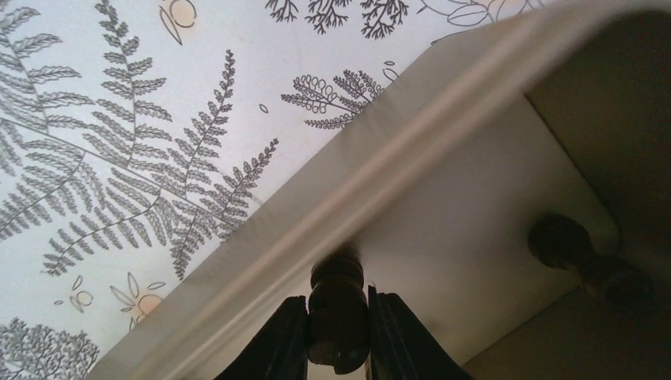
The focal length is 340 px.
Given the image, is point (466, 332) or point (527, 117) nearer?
point (527, 117)

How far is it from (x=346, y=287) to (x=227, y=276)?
0.152 feet

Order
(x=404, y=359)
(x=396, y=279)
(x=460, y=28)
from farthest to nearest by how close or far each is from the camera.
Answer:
(x=396, y=279) → (x=460, y=28) → (x=404, y=359)

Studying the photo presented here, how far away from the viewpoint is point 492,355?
13.1 cm

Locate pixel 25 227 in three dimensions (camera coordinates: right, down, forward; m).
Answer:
(-0.105, 0.012, 0.114)

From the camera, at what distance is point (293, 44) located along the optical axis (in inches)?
3.81

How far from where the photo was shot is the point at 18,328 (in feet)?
0.416

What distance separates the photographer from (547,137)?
0.105 metres

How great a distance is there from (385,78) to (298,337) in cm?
7.5

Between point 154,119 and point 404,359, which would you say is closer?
point 404,359

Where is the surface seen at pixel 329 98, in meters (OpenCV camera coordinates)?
(-0.002, -0.028, 0.102)

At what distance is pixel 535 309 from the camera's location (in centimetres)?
12.7

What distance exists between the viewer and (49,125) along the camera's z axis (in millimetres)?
103

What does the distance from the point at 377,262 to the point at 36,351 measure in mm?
136

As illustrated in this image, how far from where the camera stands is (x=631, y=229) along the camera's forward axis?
106 millimetres

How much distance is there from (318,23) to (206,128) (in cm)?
4.6

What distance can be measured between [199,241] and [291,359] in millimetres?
61

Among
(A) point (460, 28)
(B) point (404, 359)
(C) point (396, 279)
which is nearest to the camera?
(B) point (404, 359)

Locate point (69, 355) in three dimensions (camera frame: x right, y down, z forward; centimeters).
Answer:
(-10.4, 6.3, 13.1)

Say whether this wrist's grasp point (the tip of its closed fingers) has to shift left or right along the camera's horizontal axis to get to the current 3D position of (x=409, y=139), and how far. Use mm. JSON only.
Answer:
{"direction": "right", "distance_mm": 20}

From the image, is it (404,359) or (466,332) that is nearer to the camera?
(404,359)

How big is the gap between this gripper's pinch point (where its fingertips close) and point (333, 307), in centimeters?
0.8

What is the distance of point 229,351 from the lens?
0.133 meters

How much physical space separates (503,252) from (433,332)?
0.132 feet

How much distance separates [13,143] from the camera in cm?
10.4

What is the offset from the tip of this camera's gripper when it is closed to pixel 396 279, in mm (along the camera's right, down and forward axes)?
(19, -3, 26)

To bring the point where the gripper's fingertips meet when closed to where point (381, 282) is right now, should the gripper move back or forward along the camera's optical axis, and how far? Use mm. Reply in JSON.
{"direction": "forward", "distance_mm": 26}
